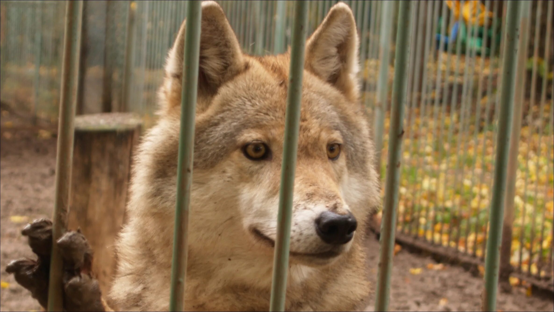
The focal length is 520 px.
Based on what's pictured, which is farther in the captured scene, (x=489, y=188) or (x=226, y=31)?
(x=489, y=188)

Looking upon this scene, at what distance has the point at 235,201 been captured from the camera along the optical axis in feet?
8.72

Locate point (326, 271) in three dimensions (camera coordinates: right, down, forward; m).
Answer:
(0.27, 0.64, 2.89)

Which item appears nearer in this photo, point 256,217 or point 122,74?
point 256,217

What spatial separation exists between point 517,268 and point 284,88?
11.6 feet

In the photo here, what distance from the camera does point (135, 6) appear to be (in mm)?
8039

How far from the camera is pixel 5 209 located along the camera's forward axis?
556cm

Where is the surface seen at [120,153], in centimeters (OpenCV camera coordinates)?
(-139, -2, 464)

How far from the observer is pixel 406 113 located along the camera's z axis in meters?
6.87

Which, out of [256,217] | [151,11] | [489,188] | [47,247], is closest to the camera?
[47,247]

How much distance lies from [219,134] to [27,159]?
14.6ft

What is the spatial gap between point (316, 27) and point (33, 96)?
12.7 feet

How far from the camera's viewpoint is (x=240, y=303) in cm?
276

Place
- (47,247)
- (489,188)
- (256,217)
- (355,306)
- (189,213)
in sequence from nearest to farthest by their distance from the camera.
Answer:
(189,213) < (47,247) < (256,217) < (355,306) < (489,188)

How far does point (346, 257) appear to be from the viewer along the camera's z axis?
301 centimetres

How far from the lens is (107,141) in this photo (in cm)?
458

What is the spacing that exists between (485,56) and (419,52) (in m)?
0.79

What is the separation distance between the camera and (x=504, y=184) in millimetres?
1427

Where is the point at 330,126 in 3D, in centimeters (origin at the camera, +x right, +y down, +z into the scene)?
(30, -17, 292)

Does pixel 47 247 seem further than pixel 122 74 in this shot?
No

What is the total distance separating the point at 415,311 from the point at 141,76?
5.37 meters

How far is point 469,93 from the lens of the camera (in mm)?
5832

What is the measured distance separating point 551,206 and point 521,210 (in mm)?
1253
